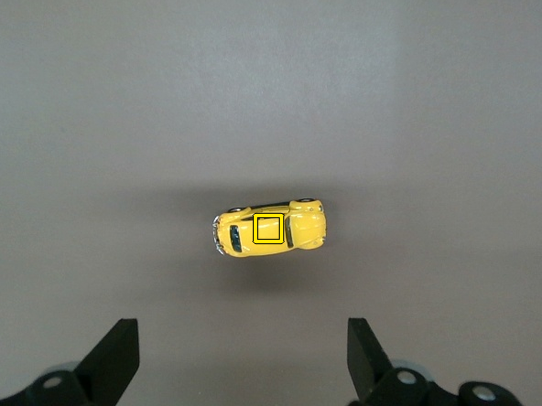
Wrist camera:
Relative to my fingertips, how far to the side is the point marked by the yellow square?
12 mm to the right
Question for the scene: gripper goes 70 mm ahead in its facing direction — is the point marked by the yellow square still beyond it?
Yes
